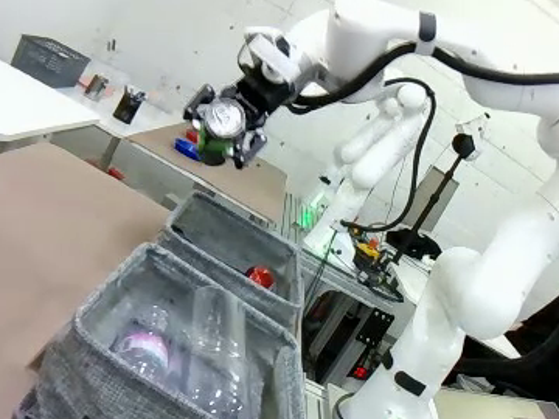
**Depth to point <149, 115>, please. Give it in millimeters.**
Roughly 2377 mm from the viewpoint.

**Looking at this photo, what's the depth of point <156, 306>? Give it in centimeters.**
61.0 cm or so.

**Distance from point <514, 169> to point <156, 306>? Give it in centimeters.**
Best guess: 303.6 cm.

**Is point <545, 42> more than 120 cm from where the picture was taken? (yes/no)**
yes

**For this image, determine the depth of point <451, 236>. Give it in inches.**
The camera is 130.6 in from point <451, 236>.

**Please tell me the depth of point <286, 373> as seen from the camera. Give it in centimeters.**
Maybe 57.9 cm.

